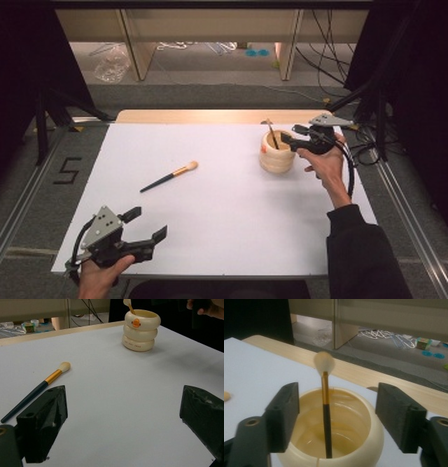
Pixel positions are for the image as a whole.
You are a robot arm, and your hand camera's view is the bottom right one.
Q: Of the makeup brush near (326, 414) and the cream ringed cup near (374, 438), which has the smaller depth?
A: The cream ringed cup, by the look of it.
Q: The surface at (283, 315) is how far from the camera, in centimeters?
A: Approximately 124.6 centimeters.
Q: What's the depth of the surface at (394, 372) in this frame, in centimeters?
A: About 153.9 centimeters.
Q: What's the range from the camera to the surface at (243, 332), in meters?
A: Approximately 1.007 meters.
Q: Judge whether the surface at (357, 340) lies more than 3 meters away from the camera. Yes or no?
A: No
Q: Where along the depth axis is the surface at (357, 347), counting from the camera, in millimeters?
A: 1924 millimeters.
